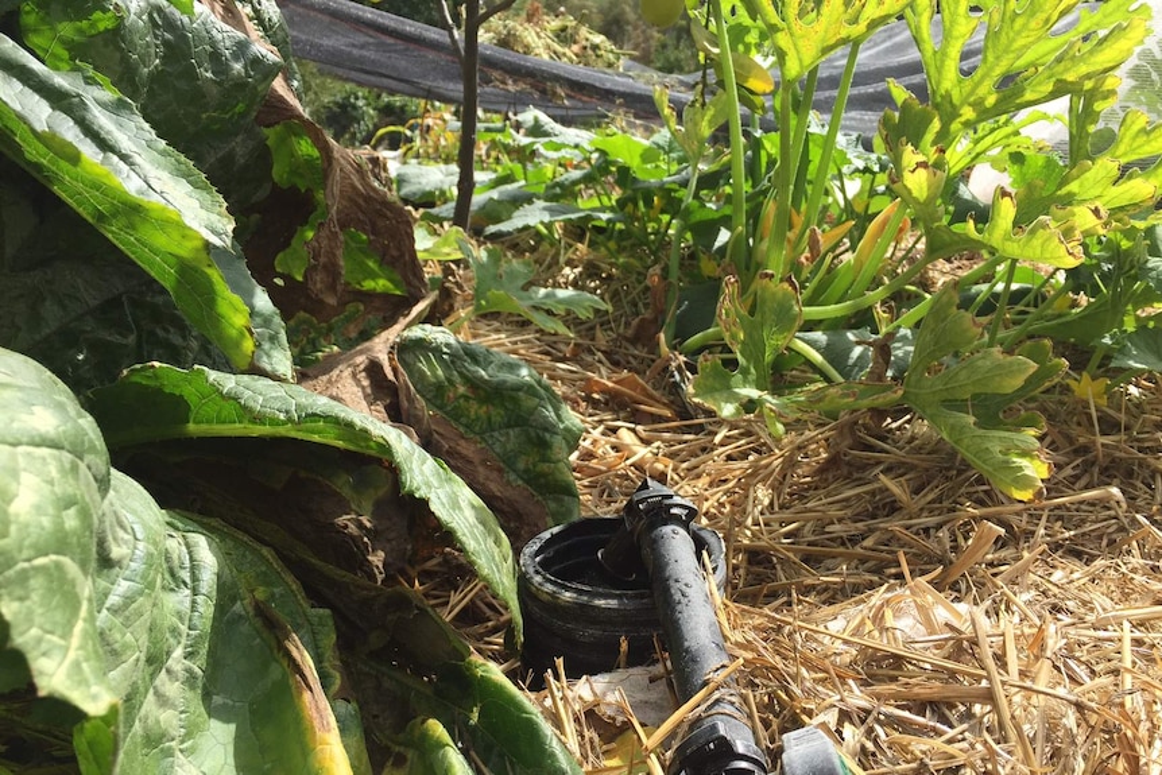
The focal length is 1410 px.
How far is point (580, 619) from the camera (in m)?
0.864
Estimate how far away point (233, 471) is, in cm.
83.7
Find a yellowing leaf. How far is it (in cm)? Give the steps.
Location: (979, 396)
Endpoints: (930, 310), (1038, 493)
Span in pixels = sqrt((1038 - 930)**2 + (493 - 310)**2) = 212 px
Actual span ~ 15.5 cm
Depth = focal length * actual span / span in pixels = 1410 * 15.5 / 212 = 103.1 cm
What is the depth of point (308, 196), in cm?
102.4
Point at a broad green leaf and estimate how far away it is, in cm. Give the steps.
Location: (306, 422)
Endpoints: (124, 378), (508, 547)
Span in pixels = sqrt((508 - 124)**2 + (547 - 378)**2) = 420 px
Actual span ~ 22.8 cm
Depth = focal length * actual span / span in pixels = 1410 * 22.8 / 420 = 76.5 cm
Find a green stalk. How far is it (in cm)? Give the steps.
Location: (828, 147)
Endpoints: (798, 252), (858, 42)
Span in pixels = sqrt((858 - 798)**2 + (252 - 42)**2) = 218 px
Actual span ~ 18.3 cm
Depth = focal length * actual span / span in pixels = 1410 * 18.3 / 218 = 118.4 cm
